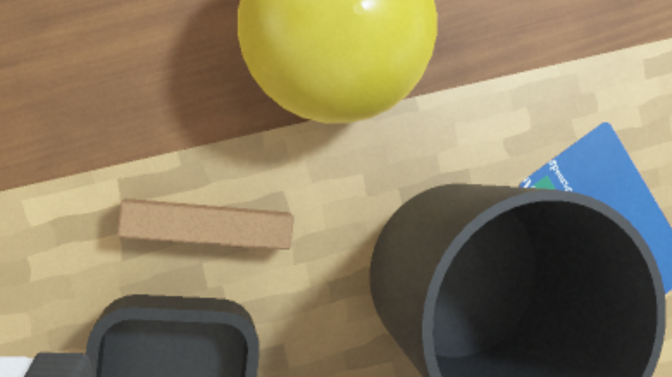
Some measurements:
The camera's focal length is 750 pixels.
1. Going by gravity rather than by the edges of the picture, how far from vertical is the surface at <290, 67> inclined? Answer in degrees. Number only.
40
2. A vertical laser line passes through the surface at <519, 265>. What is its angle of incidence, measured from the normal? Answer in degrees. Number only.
0
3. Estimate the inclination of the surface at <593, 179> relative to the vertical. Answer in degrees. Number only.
90
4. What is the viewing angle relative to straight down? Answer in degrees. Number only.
11
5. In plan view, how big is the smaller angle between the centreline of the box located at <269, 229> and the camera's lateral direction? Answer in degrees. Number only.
6
